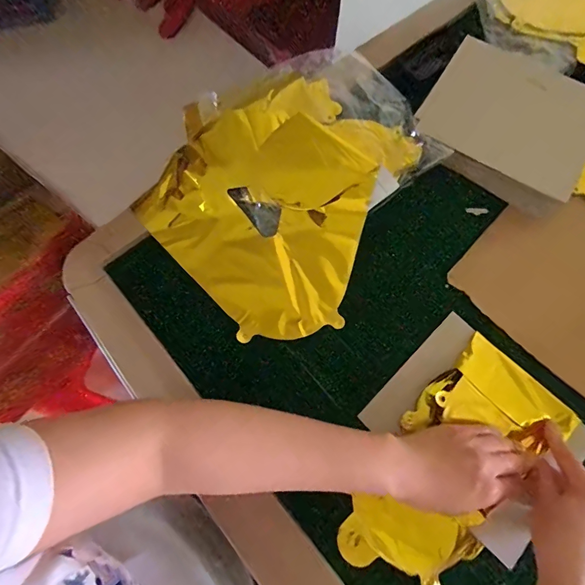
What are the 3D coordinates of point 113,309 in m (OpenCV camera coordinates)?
(-0.218, 0.021, 0.480)

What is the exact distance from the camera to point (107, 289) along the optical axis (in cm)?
47.0

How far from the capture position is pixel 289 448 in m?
0.327

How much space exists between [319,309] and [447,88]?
32.4cm

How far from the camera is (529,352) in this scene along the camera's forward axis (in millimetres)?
447

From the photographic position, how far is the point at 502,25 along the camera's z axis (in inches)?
22.66

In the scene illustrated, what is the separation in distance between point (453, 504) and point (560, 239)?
1.124ft

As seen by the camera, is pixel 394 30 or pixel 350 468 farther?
pixel 394 30

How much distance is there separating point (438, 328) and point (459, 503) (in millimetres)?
177

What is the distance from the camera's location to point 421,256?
0.469m

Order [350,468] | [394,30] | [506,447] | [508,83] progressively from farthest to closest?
[394,30]
[508,83]
[506,447]
[350,468]

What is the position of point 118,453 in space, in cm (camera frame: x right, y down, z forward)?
(-11.8, 11.0, 26.8)

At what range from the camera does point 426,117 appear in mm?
487

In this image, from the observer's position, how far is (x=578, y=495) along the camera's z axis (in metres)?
0.339

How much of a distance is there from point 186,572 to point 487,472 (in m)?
0.285

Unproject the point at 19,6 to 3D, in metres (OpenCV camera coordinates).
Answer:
(-0.147, -0.154, 0.211)

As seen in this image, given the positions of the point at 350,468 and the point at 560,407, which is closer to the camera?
the point at 350,468

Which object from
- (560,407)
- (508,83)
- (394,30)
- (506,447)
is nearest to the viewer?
(506,447)

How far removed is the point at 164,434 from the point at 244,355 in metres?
0.154

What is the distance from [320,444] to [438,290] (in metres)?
0.232

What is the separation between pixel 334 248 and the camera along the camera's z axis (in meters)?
0.470

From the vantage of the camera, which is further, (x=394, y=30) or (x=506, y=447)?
(x=394, y=30)

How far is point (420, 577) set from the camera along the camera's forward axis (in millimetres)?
359
